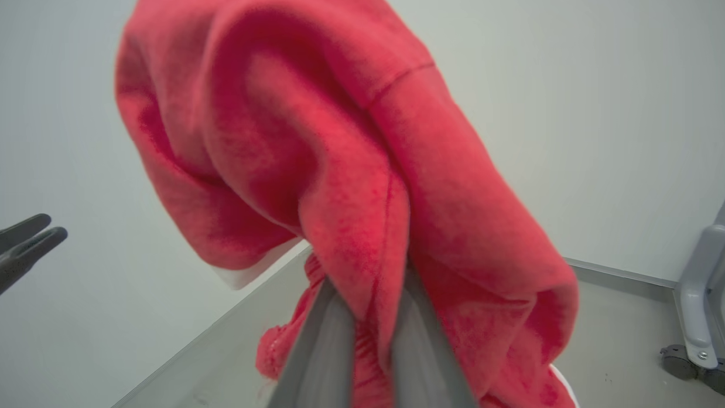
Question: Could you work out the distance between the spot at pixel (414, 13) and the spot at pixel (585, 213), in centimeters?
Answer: About 60.5 cm apart.

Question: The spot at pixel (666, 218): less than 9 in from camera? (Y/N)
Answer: N

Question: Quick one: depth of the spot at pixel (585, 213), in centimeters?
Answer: 65.1 cm from the camera.

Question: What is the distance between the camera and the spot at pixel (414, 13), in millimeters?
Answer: Its depth is about 650 mm.

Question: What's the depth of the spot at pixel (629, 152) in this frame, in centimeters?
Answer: I'd say 55.4 cm.

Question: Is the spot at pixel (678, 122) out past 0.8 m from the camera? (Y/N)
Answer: N

